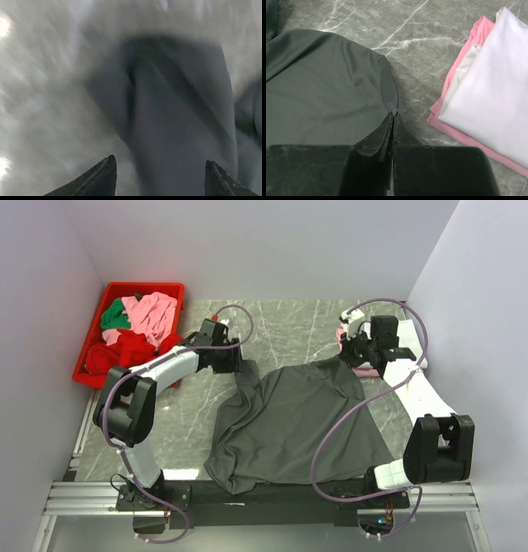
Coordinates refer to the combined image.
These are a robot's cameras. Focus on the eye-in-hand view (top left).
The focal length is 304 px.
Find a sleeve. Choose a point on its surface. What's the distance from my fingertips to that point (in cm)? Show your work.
Where the fingertips would meet: at (159, 166), depth ~ 14.9 cm
Sleeve: at (177, 128), depth ~ 21.3 cm
Ahead = object depth - fingertip depth = 21.3 - 14.9 = 6.4 cm
Right of the fingertips ~ 1.0 cm
Down from the fingertips ~ -1.9 cm
Straight-line distance = sqrt(ahead**2 + right**2 + down**2) = sqrt(6.4**2 + 1.0**2 + (-1.9)**2) = 6.8 cm
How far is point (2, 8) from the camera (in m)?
0.16
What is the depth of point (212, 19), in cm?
20.7
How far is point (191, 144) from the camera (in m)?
0.22
